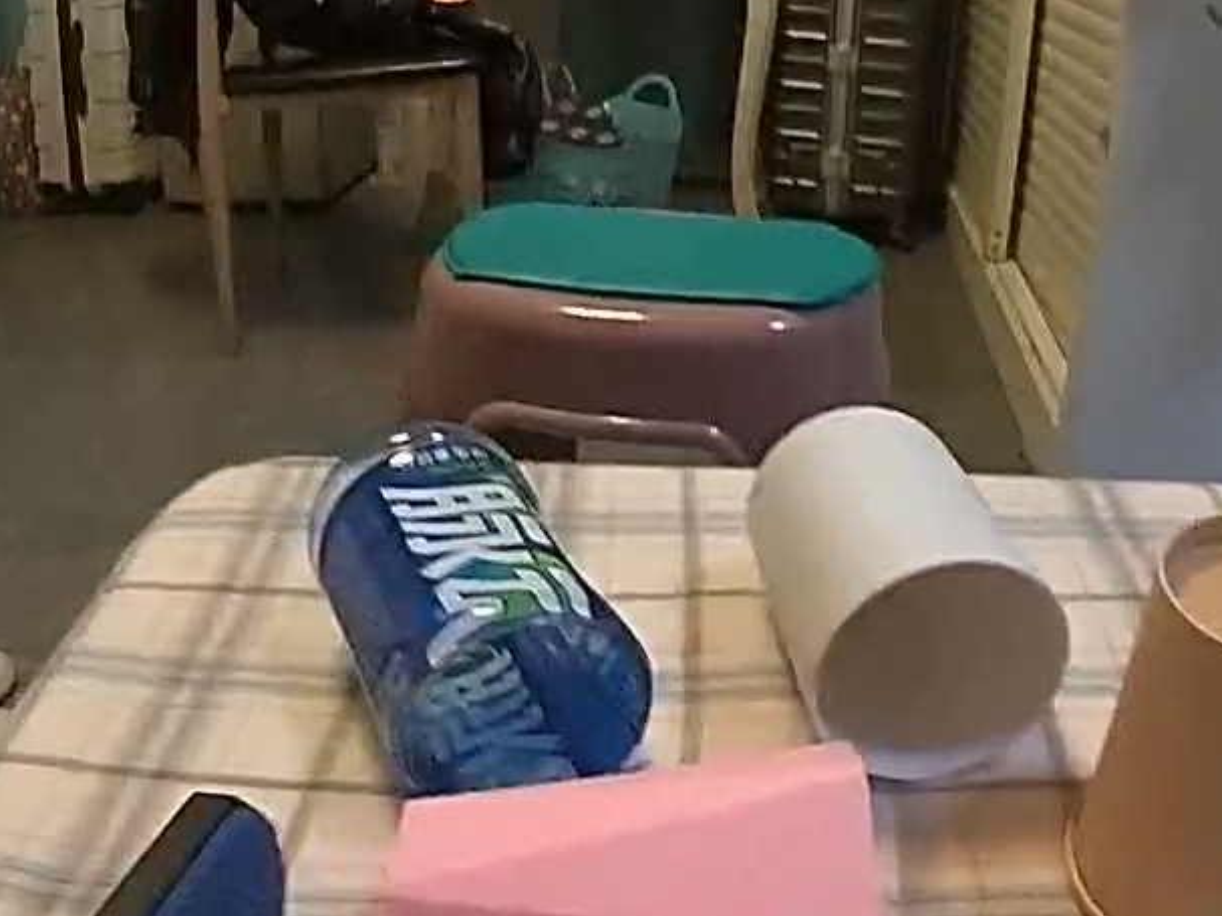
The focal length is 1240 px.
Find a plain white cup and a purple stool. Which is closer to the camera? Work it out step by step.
Plain white cup: at (902, 592), depth ~ 30.1 cm
Purple stool: at (651, 331), depth ~ 77.9 cm
Compare the depths: 30.1 < 77.9
Closer to the camera: plain white cup
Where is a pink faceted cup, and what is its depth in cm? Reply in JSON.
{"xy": [641, 904], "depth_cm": 21.7}
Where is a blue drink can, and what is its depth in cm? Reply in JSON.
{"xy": [480, 623], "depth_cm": 27.1}
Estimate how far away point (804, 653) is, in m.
0.312
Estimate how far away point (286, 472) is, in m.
0.459
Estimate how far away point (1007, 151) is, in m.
2.026
